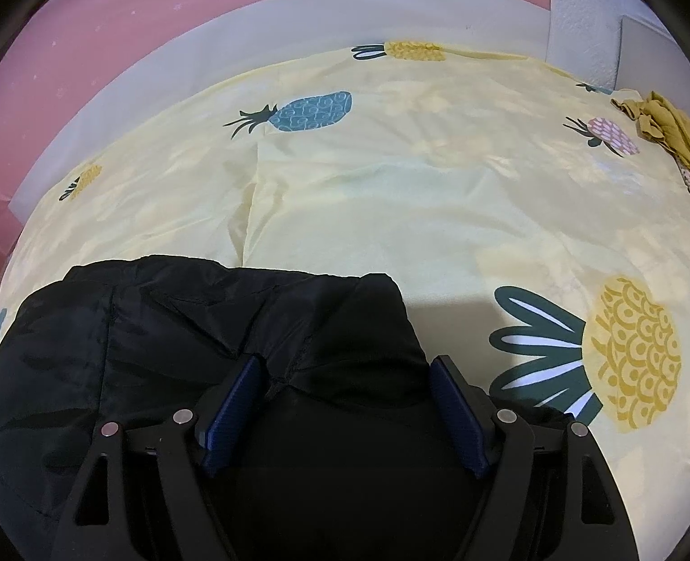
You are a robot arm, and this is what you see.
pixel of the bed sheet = (436,214)
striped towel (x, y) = can't see any striped towel
